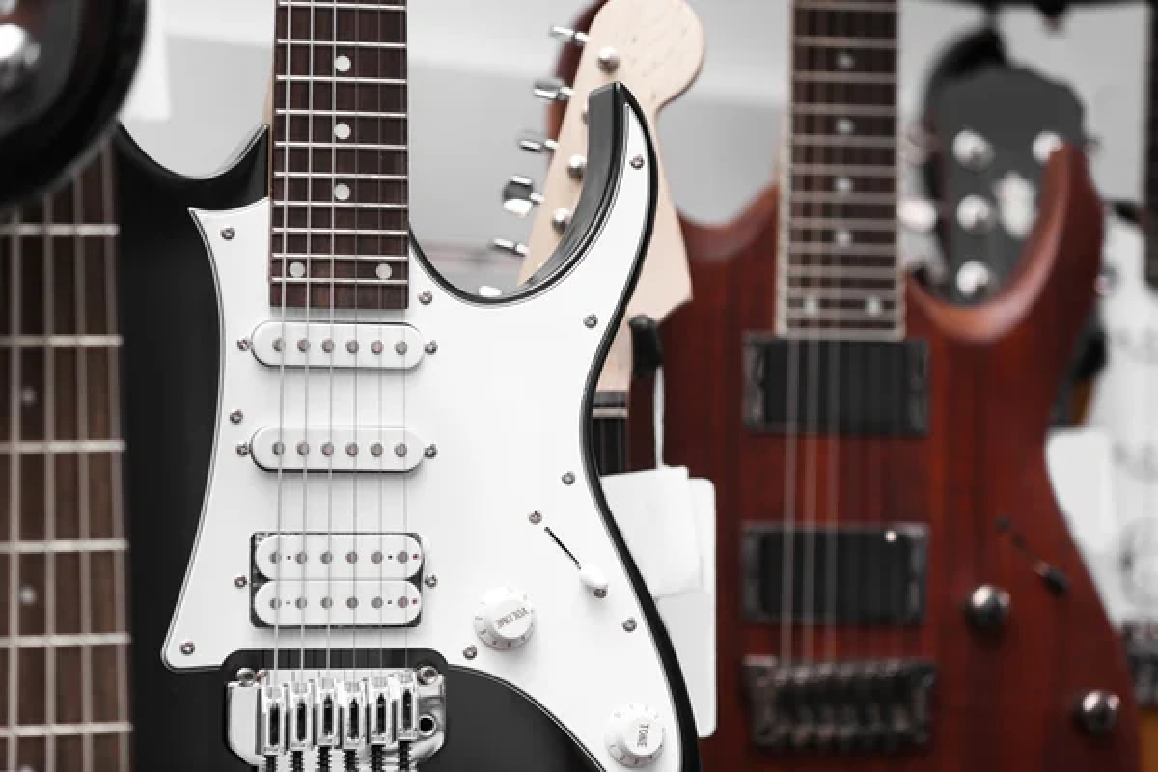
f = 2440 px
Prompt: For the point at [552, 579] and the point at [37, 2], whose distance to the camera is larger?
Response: The point at [552, 579].

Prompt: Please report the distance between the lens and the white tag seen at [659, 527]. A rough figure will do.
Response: Around 4 feet.

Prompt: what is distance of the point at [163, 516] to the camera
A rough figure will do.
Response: Around 4 feet.

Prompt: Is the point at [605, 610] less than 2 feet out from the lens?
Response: No.

